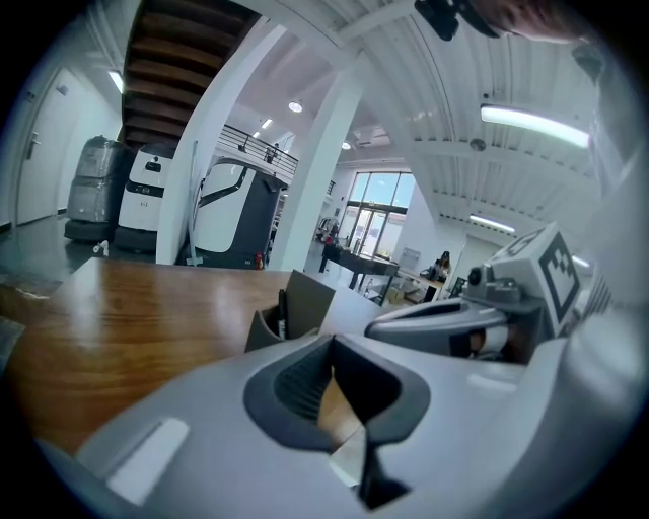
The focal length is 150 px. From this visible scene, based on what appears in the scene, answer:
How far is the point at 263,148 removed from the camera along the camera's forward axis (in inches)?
213.39

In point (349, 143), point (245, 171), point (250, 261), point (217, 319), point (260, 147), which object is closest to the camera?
point (217, 319)

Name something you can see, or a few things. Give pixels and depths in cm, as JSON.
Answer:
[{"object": "holder", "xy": [303, 301], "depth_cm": 22.1}, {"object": "marker", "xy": [282, 312], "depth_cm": 22.2}]

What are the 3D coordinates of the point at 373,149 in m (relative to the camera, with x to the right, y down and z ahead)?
(2.129, -5.002, 5.887)

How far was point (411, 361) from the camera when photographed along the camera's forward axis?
64 mm

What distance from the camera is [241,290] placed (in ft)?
1.336

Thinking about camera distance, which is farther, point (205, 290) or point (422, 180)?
point (422, 180)

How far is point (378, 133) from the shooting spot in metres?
4.604

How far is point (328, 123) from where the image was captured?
2.996 ft

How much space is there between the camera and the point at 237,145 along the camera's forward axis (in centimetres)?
462.6

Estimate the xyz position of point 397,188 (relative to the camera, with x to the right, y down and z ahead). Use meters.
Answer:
(3.055, -3.122, 5.948)

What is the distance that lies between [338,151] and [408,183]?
614.1cm

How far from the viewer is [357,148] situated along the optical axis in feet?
20.867

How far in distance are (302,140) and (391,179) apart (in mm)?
4288

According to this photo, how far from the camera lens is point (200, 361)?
167 mm

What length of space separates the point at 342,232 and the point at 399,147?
561.1 centimetres

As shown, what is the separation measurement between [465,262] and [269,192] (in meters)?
6.134

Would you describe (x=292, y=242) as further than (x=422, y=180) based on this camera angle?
No
